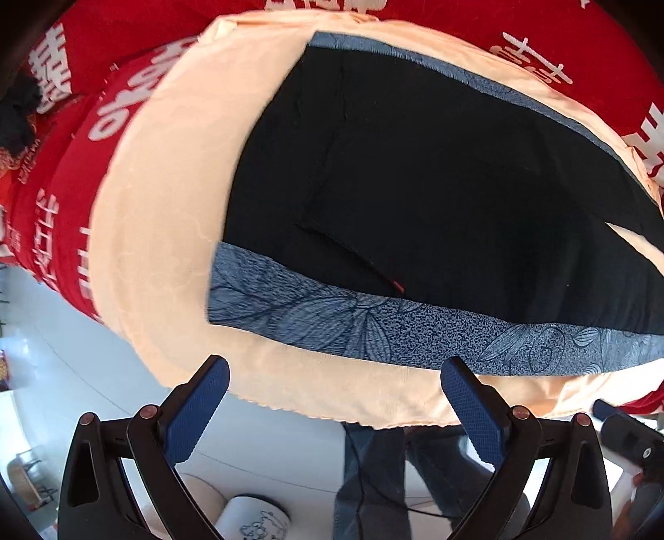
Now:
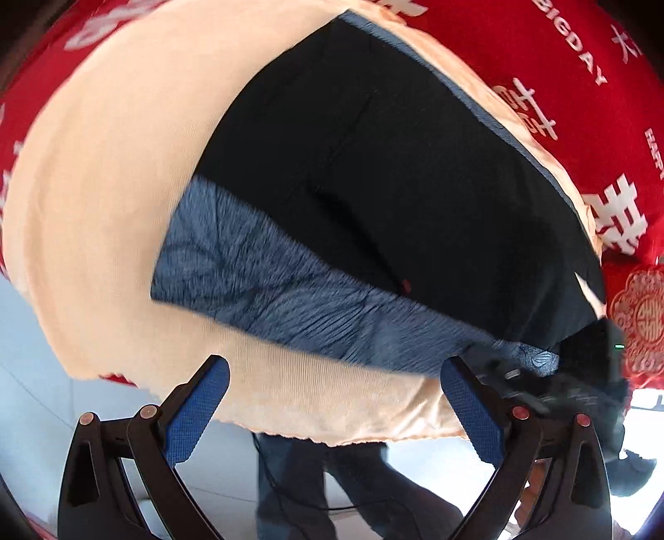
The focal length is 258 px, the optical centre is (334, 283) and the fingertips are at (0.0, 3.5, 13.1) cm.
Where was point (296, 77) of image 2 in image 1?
[279, 128]
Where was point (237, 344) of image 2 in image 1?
[275, 348]
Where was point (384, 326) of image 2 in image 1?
[373, 325]
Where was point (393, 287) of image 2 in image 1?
[387, 290]
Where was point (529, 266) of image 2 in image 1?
[551, 239]
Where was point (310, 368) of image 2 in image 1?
[336, 363]
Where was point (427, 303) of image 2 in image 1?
[422, 299]
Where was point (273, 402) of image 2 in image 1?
[316, 392]
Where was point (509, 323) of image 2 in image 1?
[532, 304]
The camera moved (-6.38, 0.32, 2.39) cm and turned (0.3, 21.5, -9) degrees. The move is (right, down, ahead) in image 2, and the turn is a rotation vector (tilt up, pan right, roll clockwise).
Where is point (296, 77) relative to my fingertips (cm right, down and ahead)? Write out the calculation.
In image 1: (279, 128)
Lens distortion: significant, but it mostly cancels in the depth
Without the rotation = (279, 128) rotated by (-0.3, -21.5, 9) degrees = (195, 91)
Shift in x = 195 − 296 = -101 px
Pixels from centre = 195 − 334 = -139 px
Depth = (focal length × move right − pixels from centre × move ahead) / shift = (258 × (-6.38) − (-139) × 2.39) / (-101) = (-1646.04 − (-332.21)) / (-101) = -1313.83 / (-101) = 13.0 cm
Right of the camera ≈ -2.6 cm
Down from the camera ≈ -13.9 cm
From the fingertips = (right, down, depth) − fingertips = (-2.6, -13.9, 13.0) − (0.0, 3.5, 13.1) = (-2.6, -17.4, -0.1) cm
Between the fingers? no
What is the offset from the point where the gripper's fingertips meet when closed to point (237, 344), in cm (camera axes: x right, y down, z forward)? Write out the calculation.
In image 1: (275, 348)
Lens distortion: small
Without the rotation = (275, 348) rotated by (-0.3, -21.5, 9) degrees = (145, 341)
Shift in x = 145 − 237 = -92 px
Pixels from centre = 145 − 334 = -189 px
Depth = (focal length × move right − pixels from centre × move ahead) / shift = (258 × (-6.38) − (-189) × 2.39) / (-92) = (-1646.04 − (-451.71)) / (-92) = -1194.33 / (-92) = 13.0 cm
Right of the camera ≈ -5.3 cm
Down from the camera ≈ 3.3 cm
From the fingertips = (right, down, depth) − fingertips = (-5.3, 3.3, 13.0) − (0.0, 3.5, 13.1) = (-5.3, -0.2, -0.1) cm
Between the fingers? no
